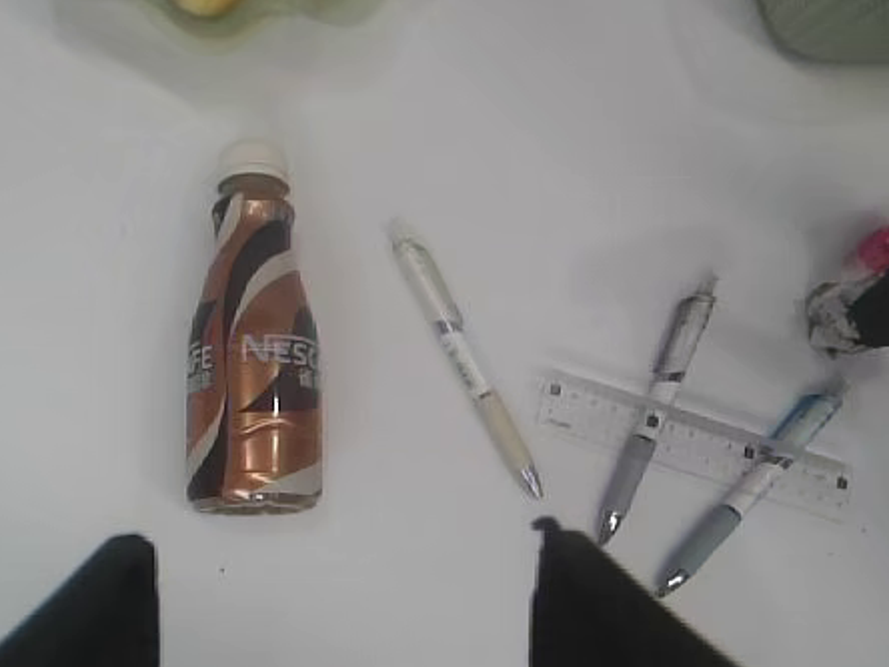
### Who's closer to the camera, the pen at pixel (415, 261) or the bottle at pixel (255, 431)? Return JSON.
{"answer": "bottle"}

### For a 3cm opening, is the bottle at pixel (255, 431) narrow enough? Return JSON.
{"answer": false}

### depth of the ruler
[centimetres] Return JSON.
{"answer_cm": 47.9}

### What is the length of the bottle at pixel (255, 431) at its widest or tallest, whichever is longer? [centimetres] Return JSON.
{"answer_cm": 16.5}

